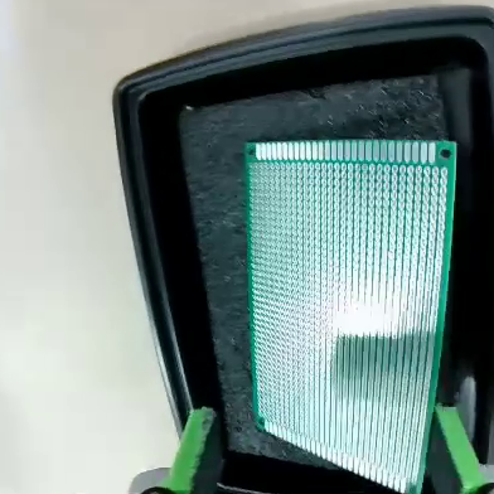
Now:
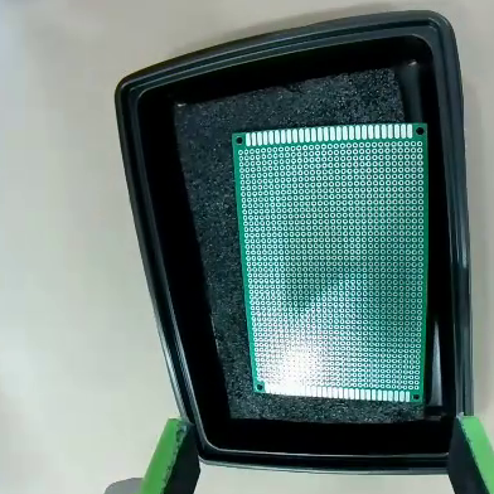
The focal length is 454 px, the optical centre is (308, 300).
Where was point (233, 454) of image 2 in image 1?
[229, 489]
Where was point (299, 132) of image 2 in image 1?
[318, 148]
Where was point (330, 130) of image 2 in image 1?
[356, 146]
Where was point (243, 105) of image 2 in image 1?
[258, 110]
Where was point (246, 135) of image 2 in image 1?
[257, 147]
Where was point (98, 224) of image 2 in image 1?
[99, 231]
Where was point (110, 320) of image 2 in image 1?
[108, 333]
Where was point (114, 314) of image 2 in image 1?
[112, 327]
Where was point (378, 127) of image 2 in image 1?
[413, 147]
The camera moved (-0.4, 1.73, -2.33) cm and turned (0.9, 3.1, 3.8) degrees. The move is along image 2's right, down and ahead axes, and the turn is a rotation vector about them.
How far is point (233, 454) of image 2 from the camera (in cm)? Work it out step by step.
Match in image 1: (229, 489)
Lens distortion: too large to triangulate
Estimated depth ≈ 21.9 cm
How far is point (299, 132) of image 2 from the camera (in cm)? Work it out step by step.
Match in image 1: (318, 148)
Lens distortion: too large to triangulate
Estimated depth ≈ 17.7 cm
